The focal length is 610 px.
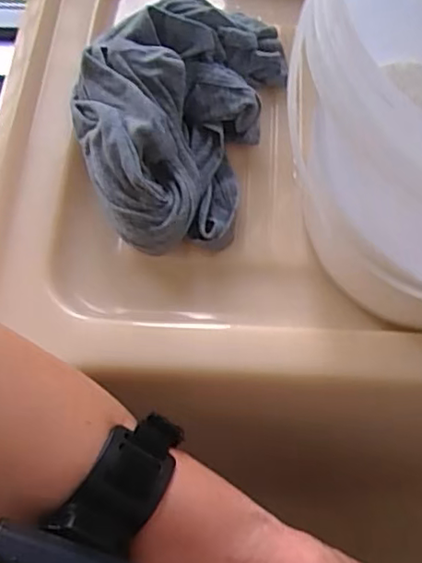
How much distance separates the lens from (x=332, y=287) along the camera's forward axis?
39.4 cm

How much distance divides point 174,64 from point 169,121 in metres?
0.036

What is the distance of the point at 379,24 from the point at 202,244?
173 mm

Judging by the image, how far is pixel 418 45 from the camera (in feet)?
1.269

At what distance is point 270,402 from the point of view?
387 millimetres

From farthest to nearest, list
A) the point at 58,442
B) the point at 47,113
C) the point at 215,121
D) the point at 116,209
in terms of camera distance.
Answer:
1. the point at 47,113
2. the point at 215,121
3. the point at 116,209
4. the point at 58,442

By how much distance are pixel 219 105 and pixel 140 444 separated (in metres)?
0.234

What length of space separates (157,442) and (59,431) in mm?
48

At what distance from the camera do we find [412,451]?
1.499ft

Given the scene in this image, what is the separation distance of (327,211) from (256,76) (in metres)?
0.160

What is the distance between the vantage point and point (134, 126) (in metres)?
0.375

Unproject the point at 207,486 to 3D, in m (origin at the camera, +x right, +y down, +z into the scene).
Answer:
(-0.001, 0.104, 0.312)

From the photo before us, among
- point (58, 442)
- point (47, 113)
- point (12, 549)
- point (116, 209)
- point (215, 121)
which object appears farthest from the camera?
point (47, 113)

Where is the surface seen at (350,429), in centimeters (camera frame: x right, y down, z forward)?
(9.8, 10.3, 42.4)

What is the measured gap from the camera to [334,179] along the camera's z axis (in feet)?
1.063

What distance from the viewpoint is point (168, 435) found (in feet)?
1.045

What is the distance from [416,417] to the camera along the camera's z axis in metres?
0.402

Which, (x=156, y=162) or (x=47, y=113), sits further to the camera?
(x=47, y=113)

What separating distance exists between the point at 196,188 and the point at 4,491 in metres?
0.209

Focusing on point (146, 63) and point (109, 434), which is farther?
point (146, 63)

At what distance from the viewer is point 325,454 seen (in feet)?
1.533

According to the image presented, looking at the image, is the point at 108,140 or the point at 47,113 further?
the point at 47,113

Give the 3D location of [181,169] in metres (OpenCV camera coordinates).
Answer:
(-0.018, -0.071, 0.391)
